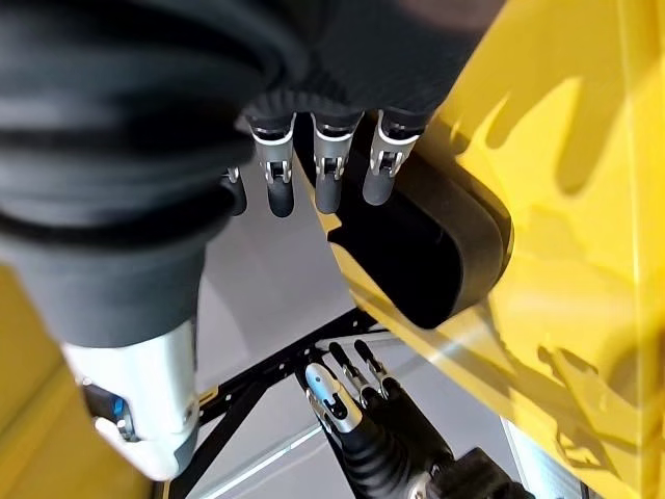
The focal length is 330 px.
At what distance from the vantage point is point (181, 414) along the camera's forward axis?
85 millimetres

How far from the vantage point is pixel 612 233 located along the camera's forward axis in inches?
6.75

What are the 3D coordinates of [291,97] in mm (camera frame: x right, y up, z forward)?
(-5, 36, 70)

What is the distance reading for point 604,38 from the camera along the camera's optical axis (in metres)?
0.123

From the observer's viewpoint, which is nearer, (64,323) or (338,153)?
(64,323)

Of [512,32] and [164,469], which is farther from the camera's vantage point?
[512,32]

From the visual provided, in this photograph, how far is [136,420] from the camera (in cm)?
8.0

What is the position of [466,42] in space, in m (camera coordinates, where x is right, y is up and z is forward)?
(0.029, 0.044, 0.065)

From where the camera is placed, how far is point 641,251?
0.166 metres

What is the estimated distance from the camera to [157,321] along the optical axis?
0.216ft

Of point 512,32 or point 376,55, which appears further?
point 512,32

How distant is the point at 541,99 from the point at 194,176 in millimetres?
180

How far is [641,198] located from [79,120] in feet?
0.684

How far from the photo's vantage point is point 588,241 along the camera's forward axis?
0.613ft

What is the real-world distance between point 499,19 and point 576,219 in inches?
4.43

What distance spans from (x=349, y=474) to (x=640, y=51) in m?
0.313

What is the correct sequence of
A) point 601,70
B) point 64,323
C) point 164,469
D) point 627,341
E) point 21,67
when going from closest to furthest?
point 21,67
point 64,323
point 164,469
point 601,70
point 627,341

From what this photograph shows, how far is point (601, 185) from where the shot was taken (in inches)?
6.36

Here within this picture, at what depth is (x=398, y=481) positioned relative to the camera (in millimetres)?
270

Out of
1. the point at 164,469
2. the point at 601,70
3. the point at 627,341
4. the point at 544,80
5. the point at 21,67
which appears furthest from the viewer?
the point at 627,341

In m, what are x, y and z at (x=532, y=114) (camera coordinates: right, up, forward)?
(0.111, 0.077, 0.169)

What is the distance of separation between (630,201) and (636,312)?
7.5cm
